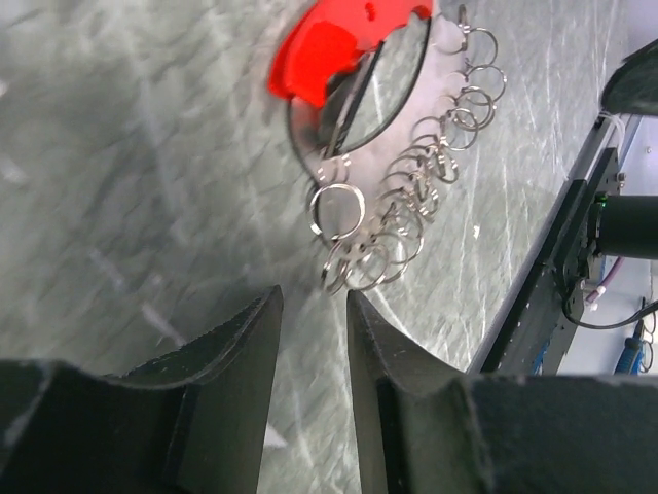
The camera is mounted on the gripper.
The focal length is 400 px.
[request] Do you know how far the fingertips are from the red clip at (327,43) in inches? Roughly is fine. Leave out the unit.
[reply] 4
